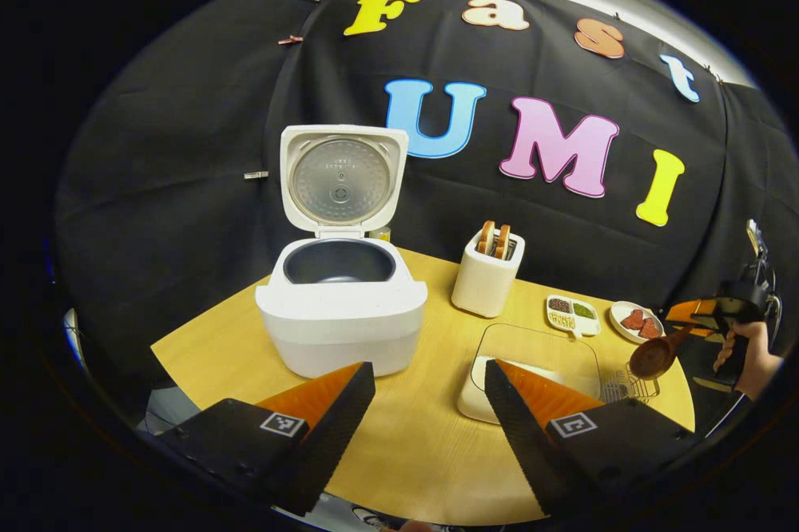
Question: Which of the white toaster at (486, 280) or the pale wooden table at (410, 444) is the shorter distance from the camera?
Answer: The pale wooden table.

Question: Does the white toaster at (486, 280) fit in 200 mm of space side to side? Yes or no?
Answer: Yes.

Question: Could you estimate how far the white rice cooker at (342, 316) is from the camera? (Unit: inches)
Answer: ~10.2 in.

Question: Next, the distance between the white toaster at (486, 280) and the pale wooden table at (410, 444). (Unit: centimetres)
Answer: ~37.2 cm.

